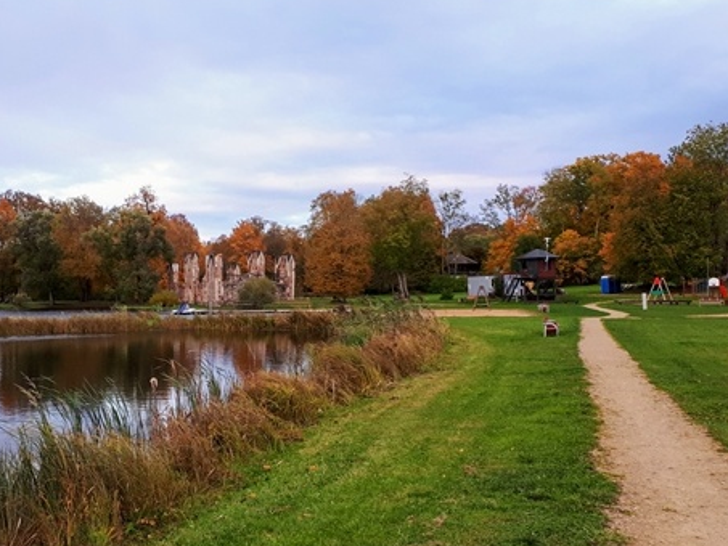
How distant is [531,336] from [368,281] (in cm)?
3848

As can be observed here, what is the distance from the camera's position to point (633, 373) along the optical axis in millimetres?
14035

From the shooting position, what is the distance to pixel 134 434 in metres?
10.3

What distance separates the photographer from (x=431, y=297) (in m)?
56.4

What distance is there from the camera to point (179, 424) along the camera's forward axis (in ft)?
30.2

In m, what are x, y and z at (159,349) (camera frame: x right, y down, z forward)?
(-8.34, 3.12, 29.09)

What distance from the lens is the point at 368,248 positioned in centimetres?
5601

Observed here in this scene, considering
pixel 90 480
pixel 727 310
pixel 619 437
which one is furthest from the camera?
pixel 727 310

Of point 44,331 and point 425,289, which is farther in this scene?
point 425,289

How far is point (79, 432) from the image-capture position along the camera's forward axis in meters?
7.96

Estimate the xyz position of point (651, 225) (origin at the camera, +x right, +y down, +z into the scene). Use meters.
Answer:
(18.07, -2.98, 48.86)

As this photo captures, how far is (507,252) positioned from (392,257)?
20790mm

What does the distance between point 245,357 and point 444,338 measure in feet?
26.1

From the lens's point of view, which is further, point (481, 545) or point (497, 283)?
point (497, 283)

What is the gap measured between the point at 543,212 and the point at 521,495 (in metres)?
67.6

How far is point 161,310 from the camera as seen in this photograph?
48.4 meters

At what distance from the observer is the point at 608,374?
1384 centimetres

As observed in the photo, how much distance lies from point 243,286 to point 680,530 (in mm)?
44839

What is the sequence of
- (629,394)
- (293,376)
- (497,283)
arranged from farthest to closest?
(497,283) → (293,376) → (629,394)

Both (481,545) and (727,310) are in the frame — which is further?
(727,310)

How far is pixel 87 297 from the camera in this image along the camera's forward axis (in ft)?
215

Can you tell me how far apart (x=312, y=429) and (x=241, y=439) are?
1.68m

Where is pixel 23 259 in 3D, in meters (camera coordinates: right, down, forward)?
(-29.88, -1.22, 61.28)
